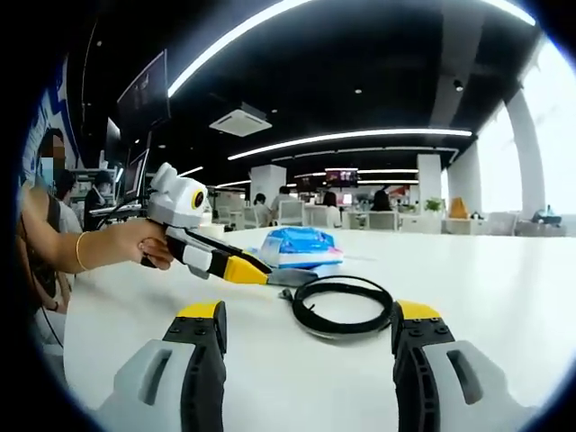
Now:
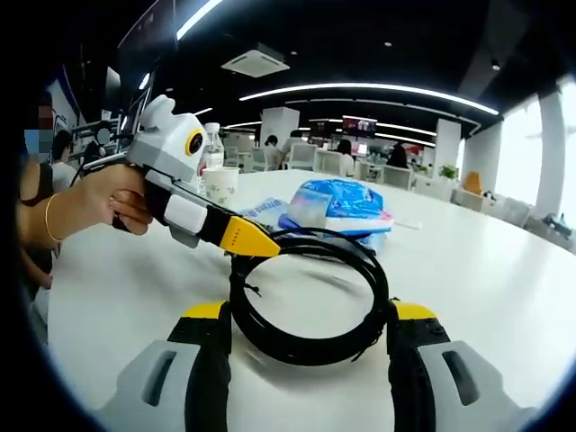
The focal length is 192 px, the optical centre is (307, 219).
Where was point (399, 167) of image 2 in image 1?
[383, 211]
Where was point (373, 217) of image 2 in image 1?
[322, 252]
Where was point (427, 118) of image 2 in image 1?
[406, 156]
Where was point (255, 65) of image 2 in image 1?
[240, 124]
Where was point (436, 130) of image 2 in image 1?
[417, 166]
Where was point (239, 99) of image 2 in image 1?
[228, 158]
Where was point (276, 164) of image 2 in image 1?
[267, 222]
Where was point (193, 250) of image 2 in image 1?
[189, 282]
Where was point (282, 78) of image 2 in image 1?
[266, 136]
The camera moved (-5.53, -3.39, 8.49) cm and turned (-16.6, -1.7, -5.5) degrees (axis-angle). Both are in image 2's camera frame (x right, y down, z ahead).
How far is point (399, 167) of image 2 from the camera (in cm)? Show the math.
Match in image 1: (383, 211)
Lens distortion: too large to triangulate
Depth ≈ 227.9 cm
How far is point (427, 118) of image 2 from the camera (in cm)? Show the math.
Match in image 1: (406, 156)
Lens distortion: too large to triangulate
Depth ≈ 434.1 cm
